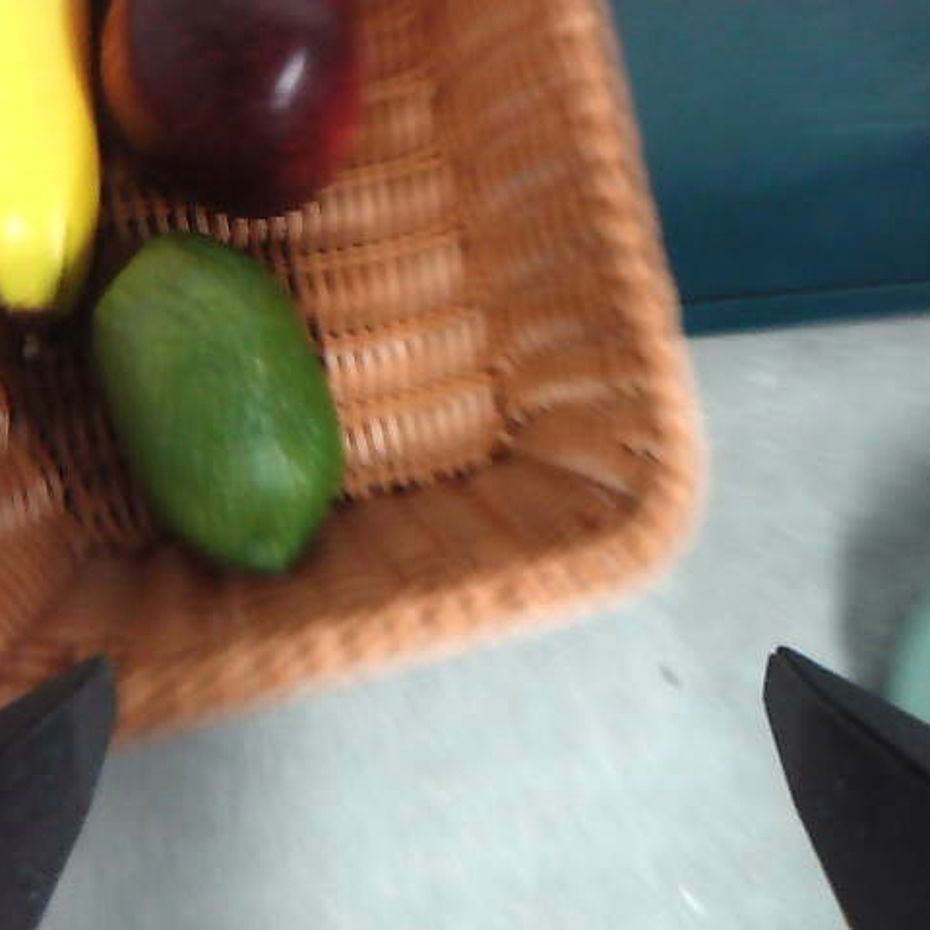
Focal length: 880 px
Is the wicker basket at (479, 279) sitting more than 1 centimeter off the gripper's centerline? -> yes
In this view, are the fingertips located to the left of the avocado? -> no
For the wicker basket at (479, 279) to end up at the banana, does it shift right or left? -> left
To move away from the avocado, should the gripper go up or down in the image? -> down
Which vertical direction in the image is the avocado from the banana? Answer up or down. -> down
